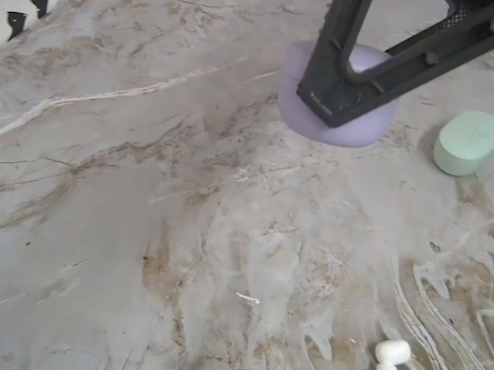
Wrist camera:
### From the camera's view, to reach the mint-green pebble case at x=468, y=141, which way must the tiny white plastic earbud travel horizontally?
Right

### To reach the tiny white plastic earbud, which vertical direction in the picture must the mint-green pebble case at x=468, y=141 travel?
Down

